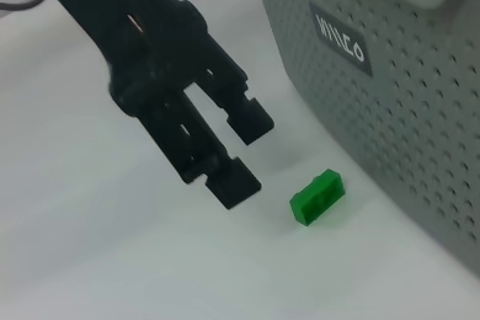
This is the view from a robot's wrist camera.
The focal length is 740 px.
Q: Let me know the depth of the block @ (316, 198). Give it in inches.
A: Around 16.2 in.
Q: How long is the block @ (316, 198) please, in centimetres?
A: Around 3.4 cm.
